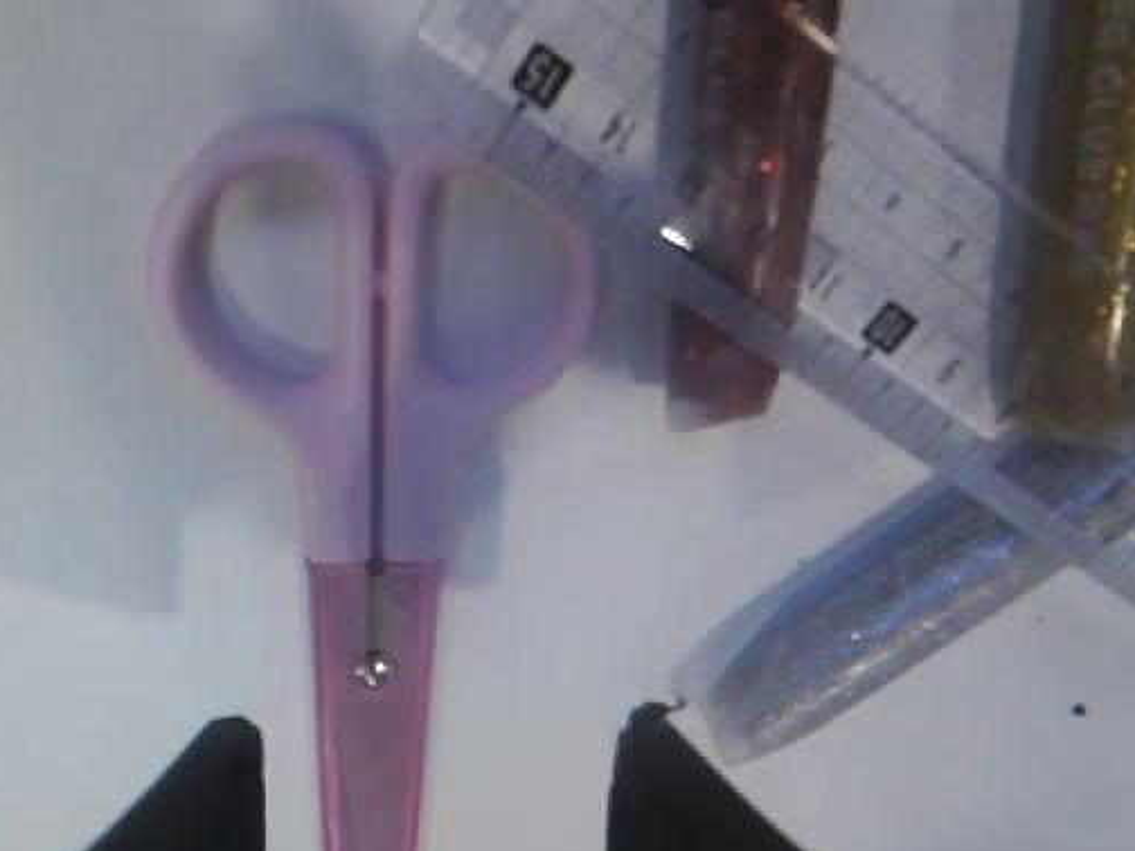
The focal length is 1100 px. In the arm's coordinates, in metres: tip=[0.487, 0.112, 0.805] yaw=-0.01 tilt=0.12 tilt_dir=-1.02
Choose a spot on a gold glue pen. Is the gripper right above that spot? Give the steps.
Gold glue pen: at (1084, 203)
Where the gripper would land: (421, 617)
Gap right in the picture ≈ 0.076 m
Gap up in the picture ≈ 0.056 m
Picture right, in the arm's axes = (cos(yaw), sin(yaw)) = (cos(-0.01), sin(-0.01)) = (1.000, -0.010)
Picture up, in the arm's axes = (-sin(yaw), cos(yaw)) = (0.010, 1.000)
Move = gap right · picture right + gap up · picture up = 0.076 · (1.000, -0.010) + 0.056 · (0.010, 1.000) = (0.077, 0.055) m
Target = tip + move = (0.487, 0.112) + (0.077, 0.055) = (0.564, 0.167) m
Distance to move = √(0.077² + 0.055²) = 0.095 m
Lined up (within 0.02 m)? 0.095 ≥ 0.02, so no
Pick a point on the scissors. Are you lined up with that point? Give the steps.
Scissors: at (374, 496)
Where the gripper would land: (421, 617)
Gap right in the picture ≈ -0.006 m
Gap up in the picture ≈ 0.018 m
Picture right, in the arm's axes = (cos(yaw), sin(yaw)) = (cos(-0.01), sin(-0.01)) = (1.000, -0.010)
Picture up, in the arm's axes = (-sin(yaw), cos(yaw)) = (0.010, 1.000)
Move = gap right · picture right + gap up · picture up = -0.006 · (1.000, -0.010) + 0.018 · (0.010, 1.000) = (-0.006, 0.018) m
Target = tip + move = (0.487, 0.112) + (-0.006, 0.018) = (0.481, 0.130) m
Distance to move = √((-0.006)² + 0.018²) = 0.019 m
Lined up (within 0.02 m)? 0.019 < 0.02, so yes
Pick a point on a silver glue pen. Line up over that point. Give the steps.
Silver glue pen: at (915, 620)
Where the gripper would land: (421, 617)
Gap right in the picture ≈ 0.067 m
Gap up in the picture ≈ 0.000 m
Picture right, in the arm's axes = (cos(yaw), sin(yaw)) = (cos(-0.01), sin(-0.01)) = (1.000, -0.010)
Picture up, in the arm's axes = (-sin(yaw), cos(yaw)) = (0.010, 1.000)
Move = gap right · picture right + gap up · picture up = 0.067 · (1.000, -0.010) + 0.000 · (0.010, 1.000) = (0.067, -0.001) m
Target = tip + move = (0.487, 0.112) + (0.067, -0.001) = (0.554, 0.111) m
Distance to move = √(0.067² + (-0.001)²) = 0.067 m
Lined up to begin with (within 0.02 m)? 0.067 ≥ 0.02, so no
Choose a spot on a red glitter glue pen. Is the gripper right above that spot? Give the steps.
Red glitter glue pen: at (746, 203)
Where the gripper would land: (421, 617)
Gap right in the picture ≈ 0.034 m
Gap up in the picture ≈ 0.056 m
Picture right, in the arm's axes = (cos(yaw), sin(yaw)) = (cos(-0.01), sin(-0.01)) = (1.000, -0.010)
Picture up, in the arm's axes = (-sin(yaw), cos(yaw)) = (0.010, 1.000)
Move = gap right · picture right + gap up · picture up = 0.034 · (1.000, -0.010) + 0.056 · (0.010, 1.000) = (0.035, 0.056) m
Target = tip + move = (0.487, 0.112) + (0.035, 0.056) = (0.522, 0.168) m
Distance to move = √(0.035² + 0.056²) = 0.066 m
Lined up (within 0.02 m)? 0.066 ≥ 0.02, so no
